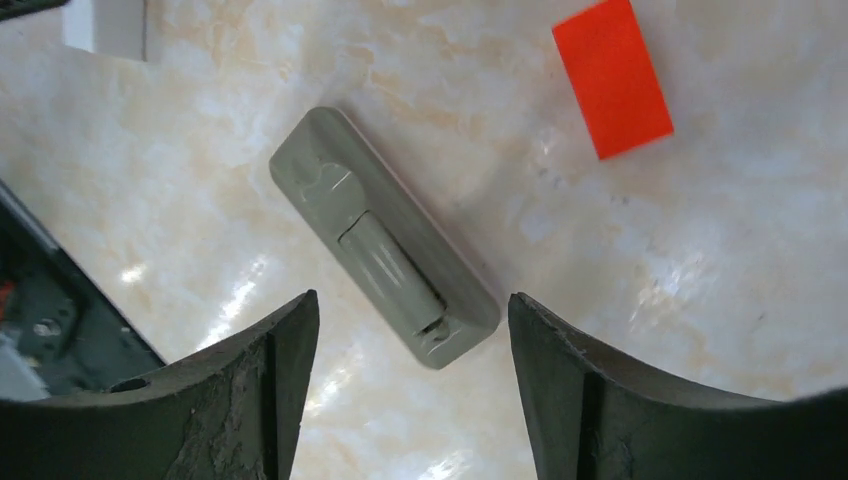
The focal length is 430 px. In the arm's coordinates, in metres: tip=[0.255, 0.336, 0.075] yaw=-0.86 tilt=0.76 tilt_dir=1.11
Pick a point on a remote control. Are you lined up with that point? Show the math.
Remote control: pixel (385, 262)
Where the gripper would land if it went straight down: (447, 274)
Offset right in the image ≈ -0.028 m
Offset up in the image ≈ 0.003 m
Image right, in the arm's axes = (cos(yaw), sin(yaw)) = (cos(-0.86), sin(-0.86)) = (0.652, -0.758)
Image up, in the arm's axes = (-sin(yaw), cos(yaw)) = (0.758, 0.652)
Move = offset right · image right + offset up · image up = -0.028 · (0.652, -0.758) + 0.003 · (0.758, 0.652) = (-0.016, 0.023) m
New position = tip + move = (0.255, 0.336) + (-0.016, 0.023) = (0.239, 0.359) m
Length of the move = √((-0.016)² + 0.023²) = 0.028 m
Lined up (within 0.02 m)? 0.028 ≥ 0.02, so no
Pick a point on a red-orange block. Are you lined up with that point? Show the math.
Red-orange block: pixel (612, 75)
Where the gripper would land if it went straight down: (447, 274)
Offset right in the image ≈ 0.059 m
Offset up in the image ≈ 0.077 m
Image right, in the arm's axes = (cos(yaw), sin(yaw)) = (cos(-0.86), sin(-0.86)) = (0.652, -0.758)
Image up, in the arm's axes = (-sin(yaw), cos(yaw)) = (0.758, 0.652)
Move = offset right · image right + offset up · image up = 0.059 · (0.652, -0.758) + 0.077 · (0.758, 0.652) = (0.097, 0.005) m
New position = tip + move = (0.255, 0.336) + (0.097, 0.005) = (0.352, 0.341) m
Length of the move = √(0.097² + 0.005²) = 0.097 m
Lined up (within 0.02 m)? 0.097 ≥ 0.02, so no
